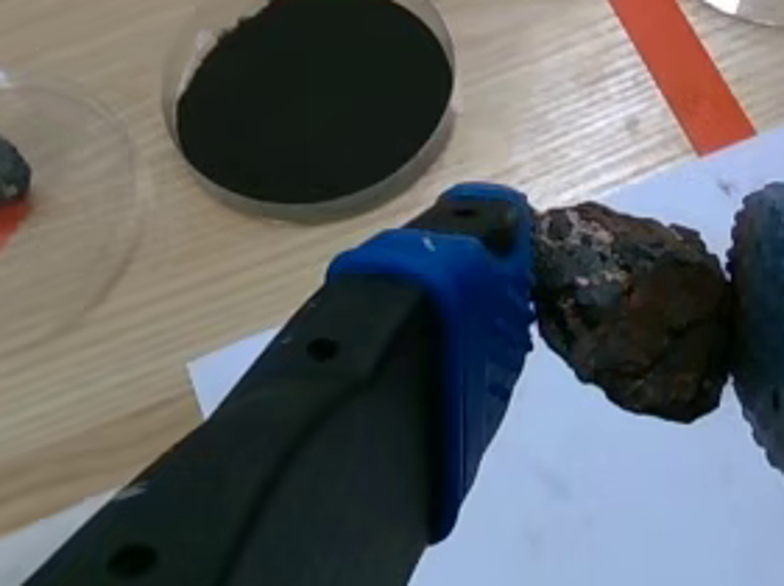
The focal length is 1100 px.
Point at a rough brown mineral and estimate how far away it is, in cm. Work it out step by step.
Position in the image: (631, 291)
Opposite edges: (626, 408), (638, 219)
Apparent size = √((638 − 626)² + (408 − 219)²) = 189 px
Physical size ≈ 2.7 cm
Distance = focal length × physical size ÷ apparent size = 1100 × 2.7 ÷ 189 = 15.7 cm
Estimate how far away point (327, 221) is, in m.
0.317
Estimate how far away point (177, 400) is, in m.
0.295
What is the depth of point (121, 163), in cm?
32.5
